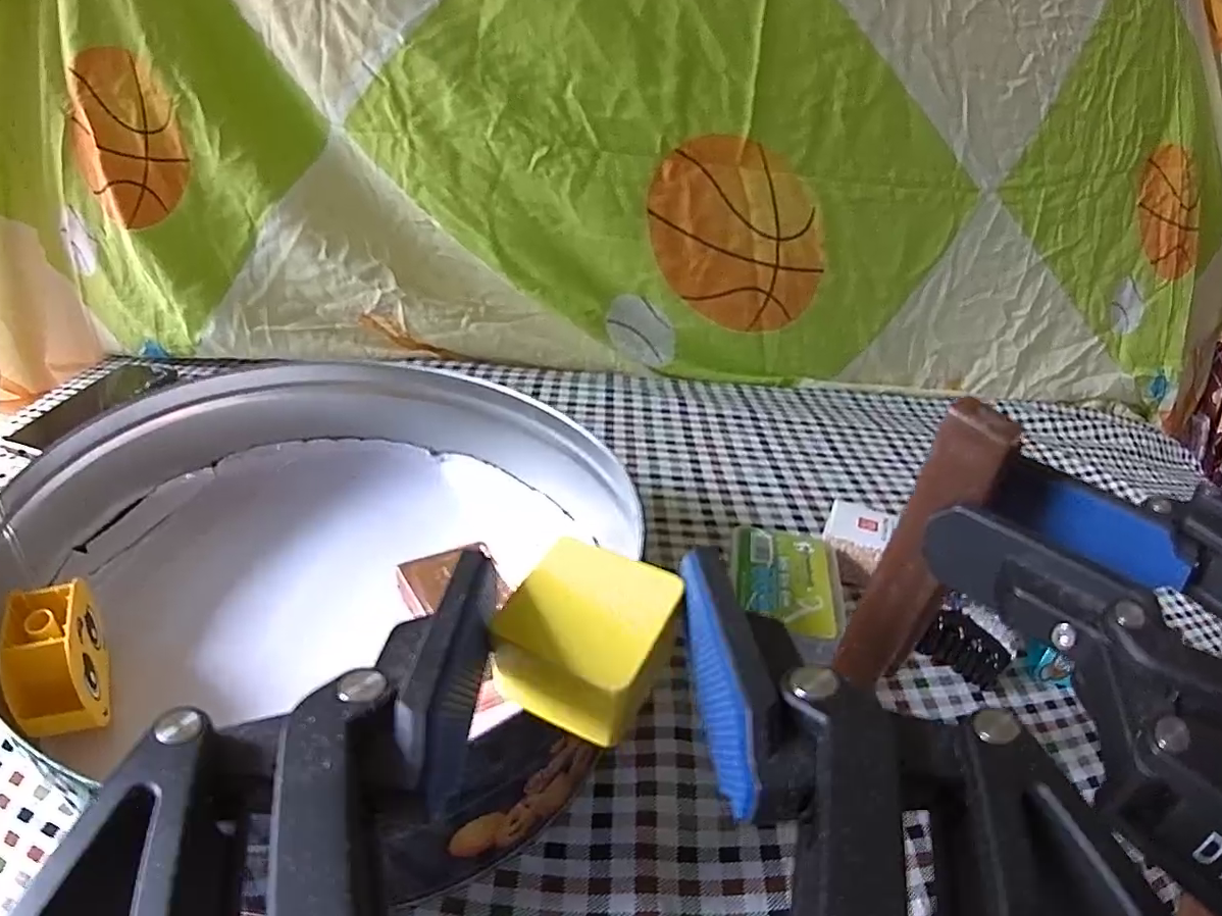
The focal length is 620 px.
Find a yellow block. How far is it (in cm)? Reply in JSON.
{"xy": [584, 635], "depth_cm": 10.4}
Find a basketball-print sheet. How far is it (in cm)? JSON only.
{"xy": [720, 46], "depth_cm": 39.3}
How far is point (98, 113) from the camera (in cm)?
35.2
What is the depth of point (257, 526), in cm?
27.5
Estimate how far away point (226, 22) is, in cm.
36.3
